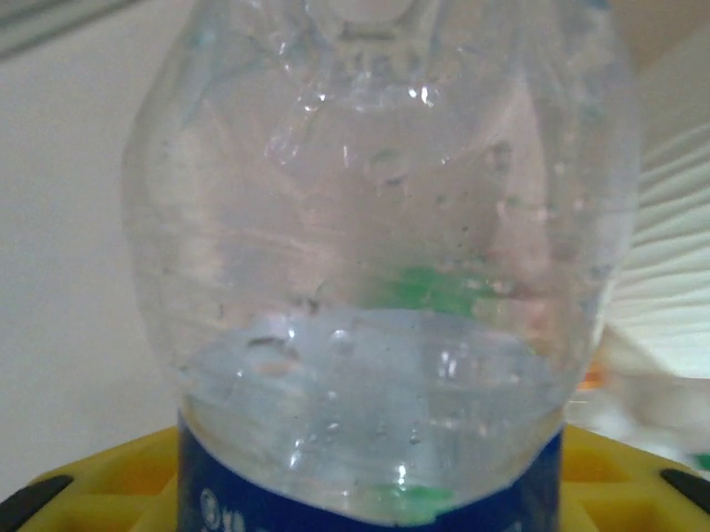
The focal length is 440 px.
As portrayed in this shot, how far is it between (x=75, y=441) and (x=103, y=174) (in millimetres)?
123

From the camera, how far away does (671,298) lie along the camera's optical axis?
0.247m

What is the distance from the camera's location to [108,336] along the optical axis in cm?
19.5

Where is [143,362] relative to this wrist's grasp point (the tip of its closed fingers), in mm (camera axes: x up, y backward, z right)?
(-10, -104, -98)

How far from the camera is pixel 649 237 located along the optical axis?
0.244m

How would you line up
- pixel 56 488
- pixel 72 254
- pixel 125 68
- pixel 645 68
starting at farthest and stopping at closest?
pixel 645 68 > pixel 125 68 > pixel 72 254 > pixel 56 488

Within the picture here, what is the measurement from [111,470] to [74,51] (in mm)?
237

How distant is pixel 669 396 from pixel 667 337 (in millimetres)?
85

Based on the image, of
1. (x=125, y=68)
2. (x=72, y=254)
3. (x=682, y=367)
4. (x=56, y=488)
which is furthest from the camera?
(x=682, y=367)

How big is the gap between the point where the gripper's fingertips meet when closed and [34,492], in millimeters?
57

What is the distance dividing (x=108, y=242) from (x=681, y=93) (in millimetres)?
307

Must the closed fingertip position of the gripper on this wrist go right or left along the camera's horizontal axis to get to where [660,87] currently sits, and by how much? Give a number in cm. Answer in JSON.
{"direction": "right", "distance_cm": 17.3}

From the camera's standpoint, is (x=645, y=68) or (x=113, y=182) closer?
(x=113, y=182)

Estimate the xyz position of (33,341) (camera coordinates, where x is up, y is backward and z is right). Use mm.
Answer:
(-32, -182, -136)

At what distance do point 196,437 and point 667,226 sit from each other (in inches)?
10.18

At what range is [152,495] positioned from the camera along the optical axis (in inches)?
2.40

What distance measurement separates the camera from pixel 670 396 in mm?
319

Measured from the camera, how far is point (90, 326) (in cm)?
19.3

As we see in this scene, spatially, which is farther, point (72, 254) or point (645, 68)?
point (645, 68)

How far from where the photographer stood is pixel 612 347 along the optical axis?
304 millimetres

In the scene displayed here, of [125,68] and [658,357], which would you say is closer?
[125,68]

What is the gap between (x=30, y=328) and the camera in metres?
0.183

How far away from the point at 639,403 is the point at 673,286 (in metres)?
0.144

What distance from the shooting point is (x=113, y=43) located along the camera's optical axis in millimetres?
233

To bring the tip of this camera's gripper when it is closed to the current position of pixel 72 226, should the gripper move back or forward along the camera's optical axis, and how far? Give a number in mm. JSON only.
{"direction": "forward", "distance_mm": 107}

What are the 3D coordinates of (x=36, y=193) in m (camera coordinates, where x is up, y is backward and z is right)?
(0.033, -0.197, -0.146)

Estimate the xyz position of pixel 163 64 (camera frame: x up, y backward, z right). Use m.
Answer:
(0.112, -0.241, -0.107)
